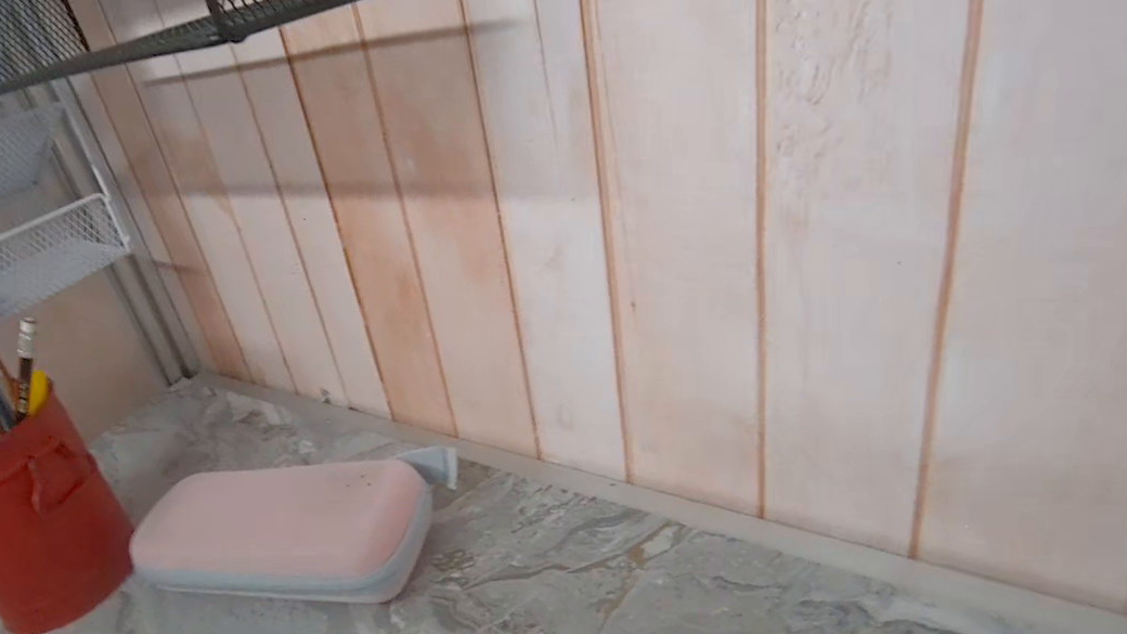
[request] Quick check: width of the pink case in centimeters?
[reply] The pink case is roughly 7.3 cm across.
